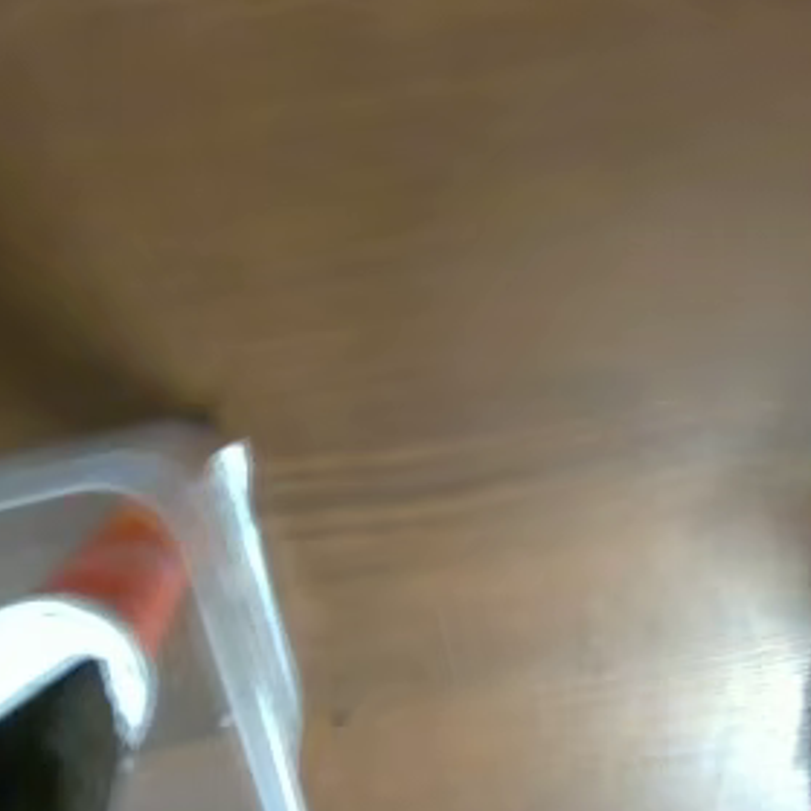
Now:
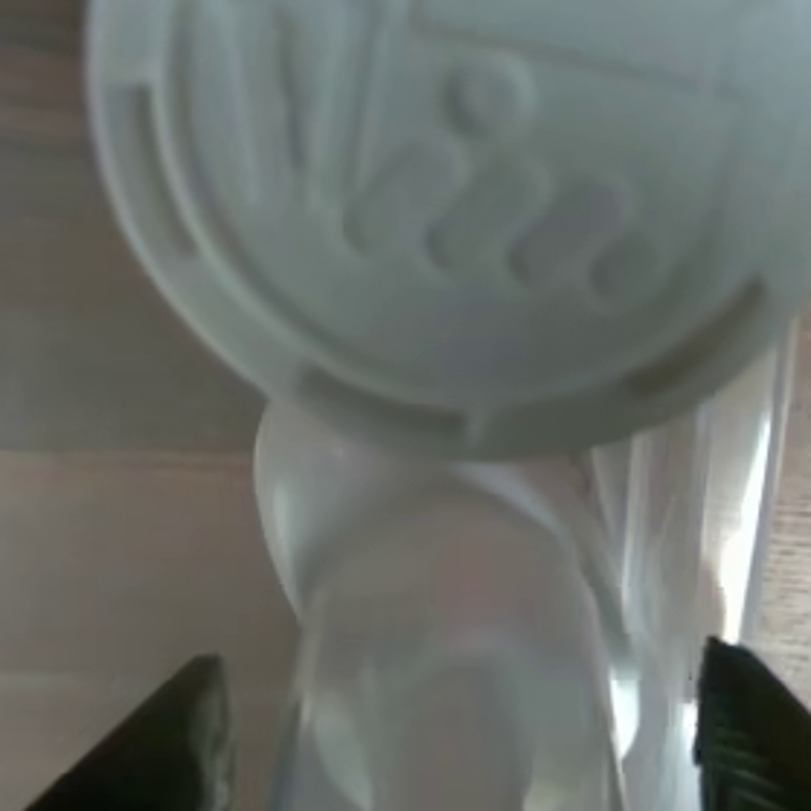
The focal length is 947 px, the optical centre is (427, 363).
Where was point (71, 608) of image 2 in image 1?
out of view
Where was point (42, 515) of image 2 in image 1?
out of view
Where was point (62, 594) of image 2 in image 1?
out of view
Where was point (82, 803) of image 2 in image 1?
on the gripper
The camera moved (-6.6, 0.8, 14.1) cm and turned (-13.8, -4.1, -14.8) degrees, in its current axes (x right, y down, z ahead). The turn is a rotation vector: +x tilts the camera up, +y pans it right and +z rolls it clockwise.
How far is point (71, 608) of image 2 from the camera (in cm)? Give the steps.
Match in image 1: out of view, so can't triangulate
Estimated depth: about 23.4 cm
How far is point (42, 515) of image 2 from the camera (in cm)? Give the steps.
Match in image 1: out of view, so can't triangulate
Estimated depth: about 22.4 cm
